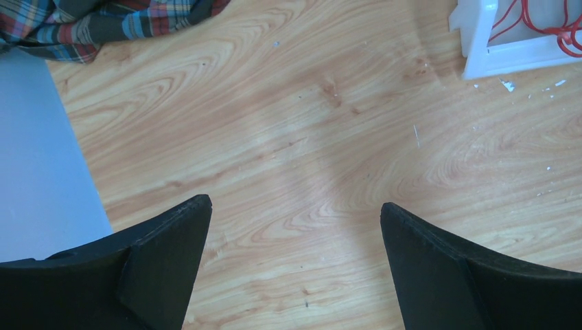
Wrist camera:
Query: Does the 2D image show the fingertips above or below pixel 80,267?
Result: In the 2D image, the fingertips are above pixel 80,267.
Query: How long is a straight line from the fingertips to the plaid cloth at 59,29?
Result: Something like 36.9 centimeters.
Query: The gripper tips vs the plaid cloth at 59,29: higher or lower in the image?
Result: In the image, the gripper tips appear lower than the plaid cloth at 59,29.
